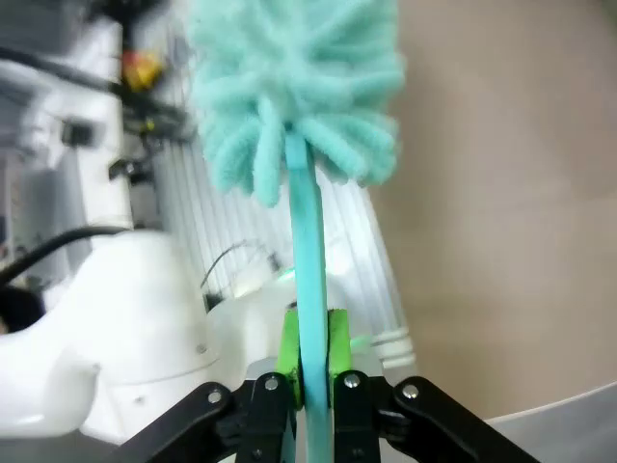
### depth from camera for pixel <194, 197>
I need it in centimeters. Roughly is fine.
73 cm

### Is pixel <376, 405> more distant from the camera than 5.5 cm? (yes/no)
Yes

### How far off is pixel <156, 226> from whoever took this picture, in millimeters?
764 mm

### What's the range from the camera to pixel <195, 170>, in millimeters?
735 mm

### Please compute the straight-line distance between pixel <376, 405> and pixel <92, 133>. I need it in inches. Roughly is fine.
35 in

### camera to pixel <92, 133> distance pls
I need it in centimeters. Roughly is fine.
73 cm

